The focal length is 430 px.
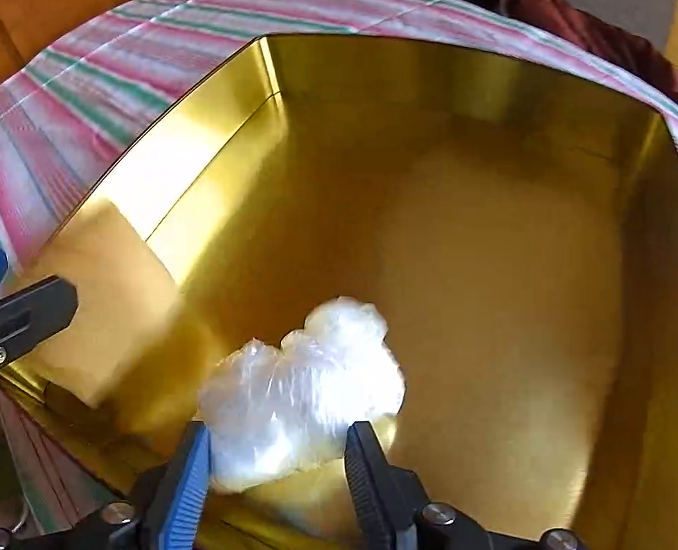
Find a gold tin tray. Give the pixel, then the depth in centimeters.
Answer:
(460, 79), 24.3 centimeters

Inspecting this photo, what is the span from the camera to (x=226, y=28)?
1.336 feet

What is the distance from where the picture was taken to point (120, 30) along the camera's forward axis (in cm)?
48.5

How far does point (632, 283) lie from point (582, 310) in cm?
4.0

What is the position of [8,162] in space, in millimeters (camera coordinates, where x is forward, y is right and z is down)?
(310, -310, -120)

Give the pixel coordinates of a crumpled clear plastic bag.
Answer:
[307, 390]

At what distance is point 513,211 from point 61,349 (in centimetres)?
21.9

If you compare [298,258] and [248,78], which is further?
[248,78]

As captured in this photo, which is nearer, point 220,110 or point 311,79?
point 220,110

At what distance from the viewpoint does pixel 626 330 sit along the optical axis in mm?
169

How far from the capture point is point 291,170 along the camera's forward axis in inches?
9.61

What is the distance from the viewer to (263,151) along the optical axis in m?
0.257

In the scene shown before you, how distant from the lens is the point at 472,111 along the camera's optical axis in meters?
0.258

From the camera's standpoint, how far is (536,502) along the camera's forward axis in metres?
0.133

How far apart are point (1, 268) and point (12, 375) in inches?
1.79

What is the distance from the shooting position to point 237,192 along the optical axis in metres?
0.237

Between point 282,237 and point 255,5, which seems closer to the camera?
point 282,237

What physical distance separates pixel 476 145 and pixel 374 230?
3.73 inches

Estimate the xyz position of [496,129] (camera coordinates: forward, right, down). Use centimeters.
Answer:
(25.3, 10.4, -9.5)
